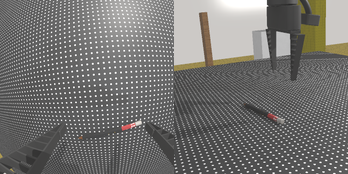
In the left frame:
the pencil at (111,131) distance to camera (cm) = 18.7
estimated depth of the point at (100,141) (cm) = 20.4
the point at (110,80) z distance from camera (cm) = 17.9
nearest to cam (the point at (10,75)|the point at (114,33)) = point at (114,33)
the point at (35,46) distance from viewpoint (cm) = 19.1
